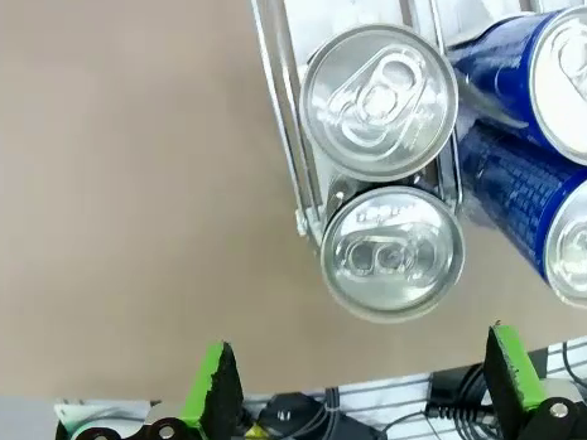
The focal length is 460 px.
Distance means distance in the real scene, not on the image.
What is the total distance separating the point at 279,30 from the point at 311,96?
12.6cm

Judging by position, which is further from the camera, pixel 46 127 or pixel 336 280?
pixel 46 127

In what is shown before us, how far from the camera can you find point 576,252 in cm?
13.3

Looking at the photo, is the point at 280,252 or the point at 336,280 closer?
the point at 336,280

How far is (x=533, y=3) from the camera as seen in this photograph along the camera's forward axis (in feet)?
0.74

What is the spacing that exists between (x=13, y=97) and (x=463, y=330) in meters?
0.37

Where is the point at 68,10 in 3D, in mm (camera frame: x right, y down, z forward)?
(-153, -139, 260)

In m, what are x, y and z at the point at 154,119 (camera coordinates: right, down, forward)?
(-0.089, -0.064, 0.278)

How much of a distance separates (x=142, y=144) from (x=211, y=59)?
0.07 meters

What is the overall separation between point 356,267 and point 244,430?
428 mm

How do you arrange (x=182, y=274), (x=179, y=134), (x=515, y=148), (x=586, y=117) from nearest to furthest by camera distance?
(x=586, y=117) < (x=515, y=148) < (x=179, y=134) < (x=182, y=274)

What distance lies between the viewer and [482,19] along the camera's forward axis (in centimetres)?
23.2

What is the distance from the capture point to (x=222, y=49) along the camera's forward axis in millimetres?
261

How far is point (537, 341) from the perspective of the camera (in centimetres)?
30.1

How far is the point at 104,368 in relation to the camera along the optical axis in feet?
1.15

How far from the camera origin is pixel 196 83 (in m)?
0.27

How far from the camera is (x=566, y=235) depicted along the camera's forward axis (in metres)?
0.13

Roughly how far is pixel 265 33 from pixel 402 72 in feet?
0.46

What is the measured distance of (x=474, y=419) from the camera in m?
0.46

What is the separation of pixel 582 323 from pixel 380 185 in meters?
0.25

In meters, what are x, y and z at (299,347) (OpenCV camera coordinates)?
(0.004, 0.092, 0.321)

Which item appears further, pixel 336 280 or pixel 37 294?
pixel 37 294

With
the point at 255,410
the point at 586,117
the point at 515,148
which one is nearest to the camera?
the point at 586,117
